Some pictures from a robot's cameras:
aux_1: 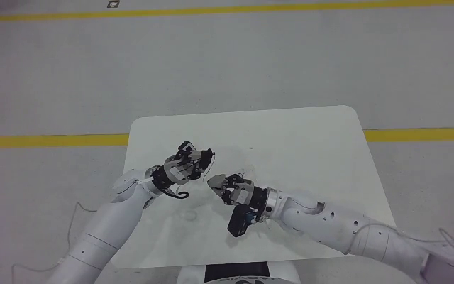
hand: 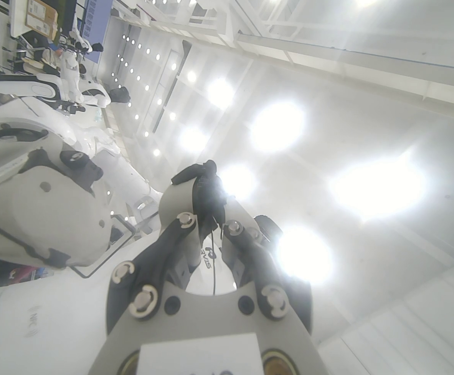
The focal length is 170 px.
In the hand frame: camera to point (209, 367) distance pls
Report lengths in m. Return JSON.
{"estimate_m": 0.05}

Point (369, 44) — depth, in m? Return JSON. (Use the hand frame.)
{"estimate_m": 2.83}

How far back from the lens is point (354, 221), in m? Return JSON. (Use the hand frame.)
{"estimate_m": 3.33}

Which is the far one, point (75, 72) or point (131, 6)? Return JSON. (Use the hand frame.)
{"estimate": "point (131, 6)"}

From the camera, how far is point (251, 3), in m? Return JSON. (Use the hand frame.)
{"estimate_m": 4.05}

